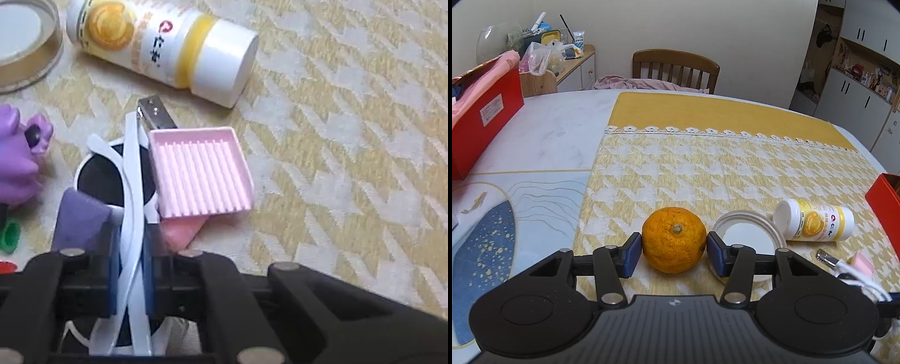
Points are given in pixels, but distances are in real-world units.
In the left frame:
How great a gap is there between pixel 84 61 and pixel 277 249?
6.41 inches

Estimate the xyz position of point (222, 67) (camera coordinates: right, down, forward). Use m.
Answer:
(0.000, -0.058, 0.221)

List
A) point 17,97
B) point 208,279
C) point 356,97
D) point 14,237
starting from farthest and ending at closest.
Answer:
point 356,97 > point 17,97 > point 14,237 > point 208,279

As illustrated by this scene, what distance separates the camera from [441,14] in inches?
13.28

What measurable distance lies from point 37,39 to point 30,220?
112mm

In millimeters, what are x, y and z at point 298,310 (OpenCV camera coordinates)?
(15, 24, 80)

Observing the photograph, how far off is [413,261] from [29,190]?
0.198 m

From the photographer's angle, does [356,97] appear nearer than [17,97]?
No

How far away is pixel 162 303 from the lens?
0.096m

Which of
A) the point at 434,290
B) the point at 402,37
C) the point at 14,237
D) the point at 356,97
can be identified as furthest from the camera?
the point at 402,37

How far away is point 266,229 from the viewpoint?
221mm

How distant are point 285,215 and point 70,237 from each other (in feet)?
0.388

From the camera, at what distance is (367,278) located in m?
0.214

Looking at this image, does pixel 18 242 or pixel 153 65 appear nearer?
pixel 18 242

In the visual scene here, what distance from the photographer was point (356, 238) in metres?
0.225

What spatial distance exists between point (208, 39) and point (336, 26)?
13.1cm

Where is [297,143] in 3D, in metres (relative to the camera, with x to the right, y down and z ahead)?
(0.042, -0.021, 0.249)

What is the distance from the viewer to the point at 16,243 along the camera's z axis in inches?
7.66

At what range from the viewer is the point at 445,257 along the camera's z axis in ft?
0.739

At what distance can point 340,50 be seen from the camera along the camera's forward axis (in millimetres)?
293

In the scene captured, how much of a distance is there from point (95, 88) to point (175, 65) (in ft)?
0.183

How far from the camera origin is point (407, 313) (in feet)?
0.242

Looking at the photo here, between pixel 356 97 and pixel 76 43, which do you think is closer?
pixel 76 43
